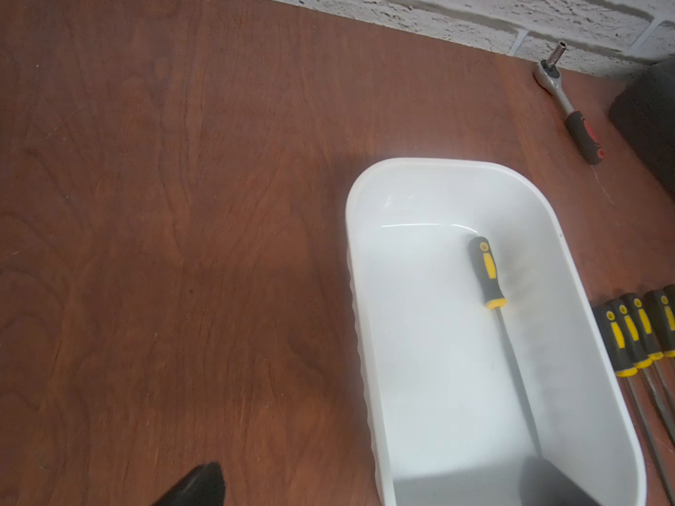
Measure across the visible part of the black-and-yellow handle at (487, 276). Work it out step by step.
True size ≈ 6.4 cm
Edge pixels: (476, 237), (497, 307)
Size in the image = √((497 − 476)² + (307 − 237)²) = 73 px
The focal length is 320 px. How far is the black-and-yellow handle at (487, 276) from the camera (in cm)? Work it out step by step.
Depth = focal length × true size / size in the image = 320 × 6.4 / 73 = 28.1 cm
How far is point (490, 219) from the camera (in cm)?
30.4
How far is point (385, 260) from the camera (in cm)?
27.4
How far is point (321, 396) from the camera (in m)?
0.23
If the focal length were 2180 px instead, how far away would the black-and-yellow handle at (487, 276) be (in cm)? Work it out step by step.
Depth = focal length × true size / size in the image = 2180 × 6.4 / 73 = 191.1 cm
